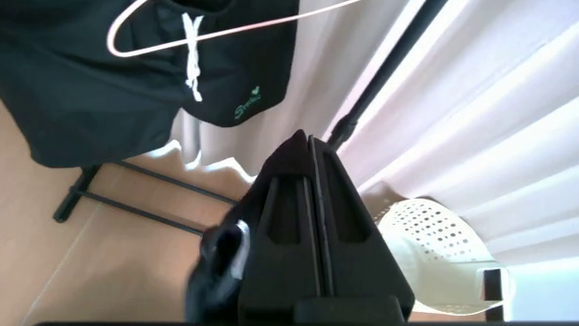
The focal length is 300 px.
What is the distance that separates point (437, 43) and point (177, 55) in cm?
53.2

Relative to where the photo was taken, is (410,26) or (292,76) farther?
(292,76)

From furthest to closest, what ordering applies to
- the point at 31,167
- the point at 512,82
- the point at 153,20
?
the point at 31,167, the point at 512,82, the point at 153,20

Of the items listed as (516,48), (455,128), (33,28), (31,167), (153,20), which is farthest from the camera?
(31,167)

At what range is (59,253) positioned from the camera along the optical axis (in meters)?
1.073

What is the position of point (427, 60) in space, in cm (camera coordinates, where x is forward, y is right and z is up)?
(69.1, 31.1, 23.1)

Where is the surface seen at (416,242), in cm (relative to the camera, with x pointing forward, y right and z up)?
(134.2, 55.7, -34.5)

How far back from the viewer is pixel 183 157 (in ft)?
4.216

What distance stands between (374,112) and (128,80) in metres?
0.658

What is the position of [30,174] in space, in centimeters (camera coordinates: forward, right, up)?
(116.4, -100.8, -4.6)

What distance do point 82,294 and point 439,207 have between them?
4.327ft

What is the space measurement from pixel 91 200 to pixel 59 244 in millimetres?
183

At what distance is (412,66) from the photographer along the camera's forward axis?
28.51 inches

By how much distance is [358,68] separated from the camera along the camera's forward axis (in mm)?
680

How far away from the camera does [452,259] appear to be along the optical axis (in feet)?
4.061

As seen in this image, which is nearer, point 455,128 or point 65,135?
point 65,135

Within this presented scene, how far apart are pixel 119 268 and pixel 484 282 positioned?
1328mm

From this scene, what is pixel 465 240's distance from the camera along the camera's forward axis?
1.176 m

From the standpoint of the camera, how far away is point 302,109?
3.153 feet

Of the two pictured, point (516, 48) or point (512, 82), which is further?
point (512, 82)

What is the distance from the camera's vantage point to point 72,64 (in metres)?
0.372

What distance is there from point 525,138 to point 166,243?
3.906 ft

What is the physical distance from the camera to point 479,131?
0.779m
